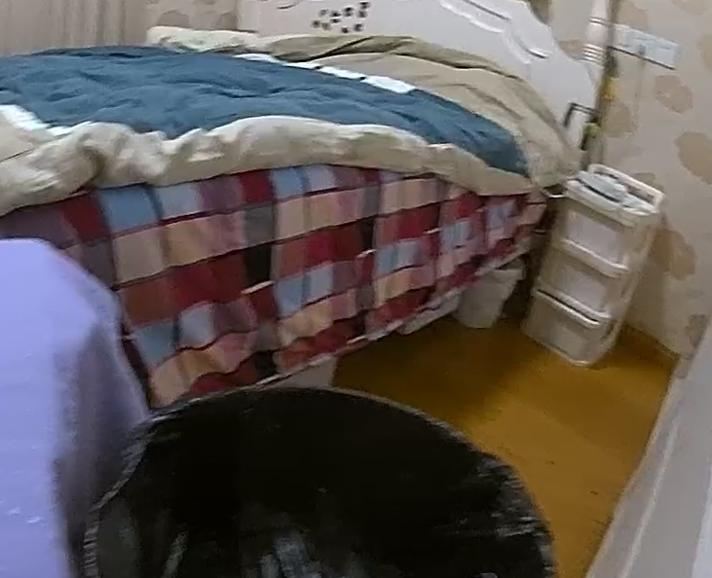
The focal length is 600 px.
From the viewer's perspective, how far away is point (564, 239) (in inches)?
69.25

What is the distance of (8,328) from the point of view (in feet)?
0.975

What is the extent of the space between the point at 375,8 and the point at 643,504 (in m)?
1.998

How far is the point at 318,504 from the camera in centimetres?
42.9

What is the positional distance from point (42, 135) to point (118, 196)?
0.354ft

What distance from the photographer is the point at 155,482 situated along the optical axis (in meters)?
0.340

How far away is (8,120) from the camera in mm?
624

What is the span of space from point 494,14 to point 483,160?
1009 millimetres

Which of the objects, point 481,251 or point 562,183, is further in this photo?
point 562,183

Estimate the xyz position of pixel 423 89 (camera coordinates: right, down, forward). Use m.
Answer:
(0.218, -0.591, 1.708)

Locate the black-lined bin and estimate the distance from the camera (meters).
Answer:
[318,554], 0.427 meters

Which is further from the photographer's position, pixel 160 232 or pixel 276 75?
pixel 276 75

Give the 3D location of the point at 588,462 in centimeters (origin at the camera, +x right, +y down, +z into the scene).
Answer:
(59.3, 39.1, 137.0)

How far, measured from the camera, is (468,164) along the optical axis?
1.234 metres

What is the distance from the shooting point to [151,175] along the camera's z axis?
625mm

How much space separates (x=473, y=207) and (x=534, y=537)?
110.8 centimetres

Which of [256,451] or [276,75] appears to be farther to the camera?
[276,75]

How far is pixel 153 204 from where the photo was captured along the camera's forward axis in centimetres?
64.2
